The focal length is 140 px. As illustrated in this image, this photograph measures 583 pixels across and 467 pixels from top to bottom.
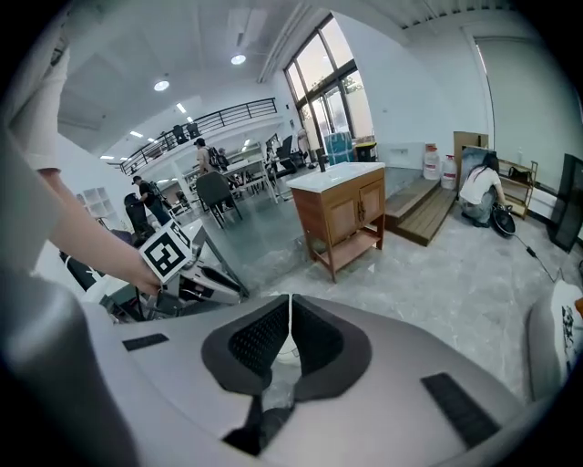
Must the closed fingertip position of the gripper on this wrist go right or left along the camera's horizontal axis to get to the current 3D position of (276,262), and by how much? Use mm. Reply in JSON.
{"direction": "left", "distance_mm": 131}

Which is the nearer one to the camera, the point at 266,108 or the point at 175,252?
the point at 175,252

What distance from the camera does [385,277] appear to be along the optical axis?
0.911 m

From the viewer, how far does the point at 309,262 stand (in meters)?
1.310

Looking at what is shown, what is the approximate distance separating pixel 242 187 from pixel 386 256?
214.4 cm

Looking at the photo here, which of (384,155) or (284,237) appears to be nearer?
(284,237)

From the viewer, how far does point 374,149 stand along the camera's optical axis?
2.492 meters

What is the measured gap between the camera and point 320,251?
1.329 m

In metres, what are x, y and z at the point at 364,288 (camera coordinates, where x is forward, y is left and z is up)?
(0.908, -0.534, -0.425)

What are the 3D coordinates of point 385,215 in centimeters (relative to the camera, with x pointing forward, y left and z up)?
(126.8, -96.6, 15.7)

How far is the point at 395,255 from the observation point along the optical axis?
3.393 feet

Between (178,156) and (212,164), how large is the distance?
4.311 m

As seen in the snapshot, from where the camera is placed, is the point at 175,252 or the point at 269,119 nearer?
the point at 175,252

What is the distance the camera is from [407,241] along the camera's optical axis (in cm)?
110.6

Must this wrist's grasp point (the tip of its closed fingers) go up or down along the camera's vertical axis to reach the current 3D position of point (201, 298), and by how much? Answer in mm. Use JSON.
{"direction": "down", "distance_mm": 74}

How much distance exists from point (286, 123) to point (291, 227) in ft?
19.426

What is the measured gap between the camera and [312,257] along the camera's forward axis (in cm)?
130.0

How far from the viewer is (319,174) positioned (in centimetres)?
92.3

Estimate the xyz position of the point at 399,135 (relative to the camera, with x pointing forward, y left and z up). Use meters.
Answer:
(1.930, -2.046, 1.824)

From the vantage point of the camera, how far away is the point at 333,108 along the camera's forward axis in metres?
3.189

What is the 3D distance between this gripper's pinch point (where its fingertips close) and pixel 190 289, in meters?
0.204

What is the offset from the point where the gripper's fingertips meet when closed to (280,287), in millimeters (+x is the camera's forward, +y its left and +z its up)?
(1050, 99, -444)

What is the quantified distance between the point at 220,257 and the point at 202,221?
248.2 cm

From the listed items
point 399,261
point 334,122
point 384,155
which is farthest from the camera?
point 334,122

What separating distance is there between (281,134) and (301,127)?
1.335 meters

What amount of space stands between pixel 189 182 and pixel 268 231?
223.27 inches

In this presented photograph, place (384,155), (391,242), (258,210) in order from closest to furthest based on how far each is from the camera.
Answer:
(391,242), (258,210), (384,155)
